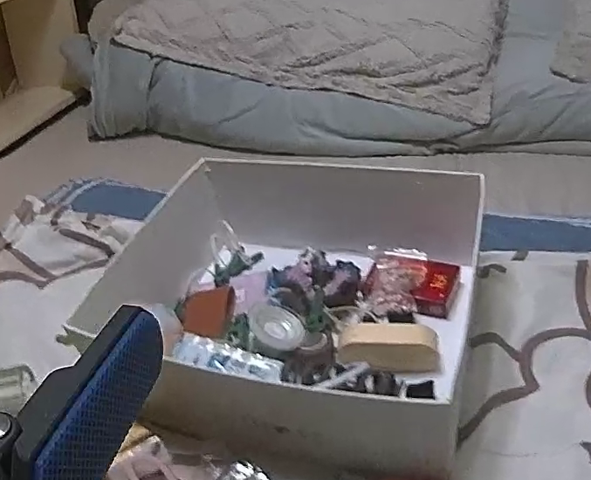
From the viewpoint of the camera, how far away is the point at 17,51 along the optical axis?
1.149 m

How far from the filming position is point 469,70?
784 mm

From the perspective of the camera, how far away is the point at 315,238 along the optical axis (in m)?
0.602

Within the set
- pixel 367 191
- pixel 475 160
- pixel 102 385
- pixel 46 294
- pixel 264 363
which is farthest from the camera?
pixel 475 160

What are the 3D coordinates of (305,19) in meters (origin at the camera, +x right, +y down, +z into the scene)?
(0.009, -0.379, 0.881)

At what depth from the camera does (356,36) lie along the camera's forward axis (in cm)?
84.7

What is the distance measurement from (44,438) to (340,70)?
0.837 meters

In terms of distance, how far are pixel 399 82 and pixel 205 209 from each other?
1.318ft

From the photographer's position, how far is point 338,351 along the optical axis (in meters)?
0.458

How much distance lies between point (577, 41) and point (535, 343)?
0.563 metres

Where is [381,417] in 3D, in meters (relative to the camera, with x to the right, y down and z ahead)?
(0.050, 0.114, 0.329)

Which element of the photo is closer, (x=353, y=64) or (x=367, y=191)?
(x=367, y=191)

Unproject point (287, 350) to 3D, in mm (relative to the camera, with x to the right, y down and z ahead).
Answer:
(-8, 95, 458)

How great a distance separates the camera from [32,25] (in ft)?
3.567

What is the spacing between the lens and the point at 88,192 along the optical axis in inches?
31.11

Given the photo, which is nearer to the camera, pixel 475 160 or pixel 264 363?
pixel 264 363

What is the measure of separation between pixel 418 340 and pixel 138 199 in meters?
0.480

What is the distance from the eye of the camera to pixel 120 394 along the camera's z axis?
0.321ft

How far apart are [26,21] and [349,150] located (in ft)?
2.786

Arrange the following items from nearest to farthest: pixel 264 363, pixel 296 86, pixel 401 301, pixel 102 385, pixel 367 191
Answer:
1. pixel 102 385
2. pixel 264 363
3. pixel 401 301
4. pixel 367 191
5. pixel 296 86

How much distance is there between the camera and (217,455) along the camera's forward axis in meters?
0.412

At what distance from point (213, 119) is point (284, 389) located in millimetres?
642

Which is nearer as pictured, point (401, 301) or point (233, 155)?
point (401, 301)
